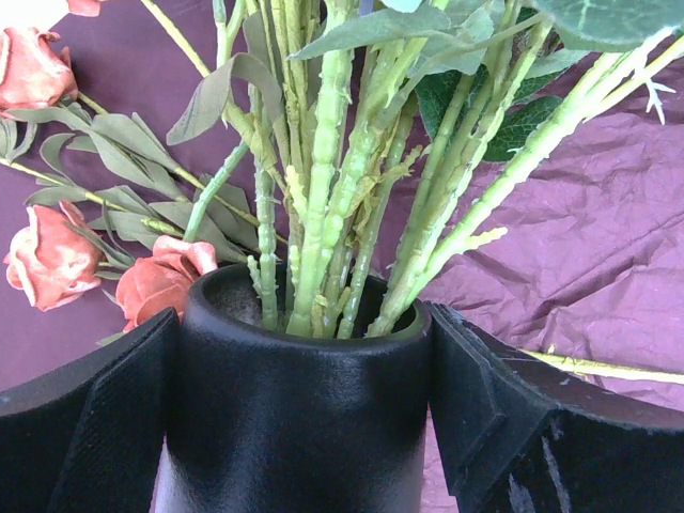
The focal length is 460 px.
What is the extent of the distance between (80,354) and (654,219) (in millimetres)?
287

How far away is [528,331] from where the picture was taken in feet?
0.726

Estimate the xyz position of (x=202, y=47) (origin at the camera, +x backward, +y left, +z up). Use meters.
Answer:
(-0.231, 0.072, 0.107)

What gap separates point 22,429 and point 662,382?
0.814 feet

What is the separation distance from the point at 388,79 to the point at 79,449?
0.326ft

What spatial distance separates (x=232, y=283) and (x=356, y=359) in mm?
52

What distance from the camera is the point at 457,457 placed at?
11.5 centimetres

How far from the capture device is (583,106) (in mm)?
125

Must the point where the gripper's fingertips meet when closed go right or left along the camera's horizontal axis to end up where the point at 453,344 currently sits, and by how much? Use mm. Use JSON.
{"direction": "right", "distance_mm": 39}

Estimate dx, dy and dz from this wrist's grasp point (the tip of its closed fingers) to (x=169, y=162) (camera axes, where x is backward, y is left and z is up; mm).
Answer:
(-75, 75, 66)

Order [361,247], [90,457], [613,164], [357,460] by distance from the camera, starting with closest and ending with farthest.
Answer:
[90,457], [357,460], [361,247], [613,164]

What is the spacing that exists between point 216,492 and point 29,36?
0.736 ft

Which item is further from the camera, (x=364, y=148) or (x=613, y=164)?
(x=613, y=164)

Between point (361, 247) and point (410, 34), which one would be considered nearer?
point (410, 34)

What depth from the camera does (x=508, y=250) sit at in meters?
0.222

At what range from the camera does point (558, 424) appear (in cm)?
7.2

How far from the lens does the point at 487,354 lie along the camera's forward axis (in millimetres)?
104

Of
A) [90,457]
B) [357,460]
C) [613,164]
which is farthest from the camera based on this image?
[613,164]

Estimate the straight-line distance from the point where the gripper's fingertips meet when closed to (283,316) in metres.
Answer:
0.020

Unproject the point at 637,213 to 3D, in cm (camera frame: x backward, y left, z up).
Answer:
(-21.8, -13.3, 2.0)

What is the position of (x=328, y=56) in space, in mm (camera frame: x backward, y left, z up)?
(-104, 3, 45)

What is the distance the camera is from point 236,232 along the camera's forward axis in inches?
8.81

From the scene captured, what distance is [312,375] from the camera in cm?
9.7

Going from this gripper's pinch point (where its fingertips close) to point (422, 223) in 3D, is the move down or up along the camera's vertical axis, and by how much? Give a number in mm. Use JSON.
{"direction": "up", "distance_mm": 28}

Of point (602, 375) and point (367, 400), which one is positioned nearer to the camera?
point (367, 400)

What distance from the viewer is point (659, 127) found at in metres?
0.214

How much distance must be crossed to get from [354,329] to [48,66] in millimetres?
202
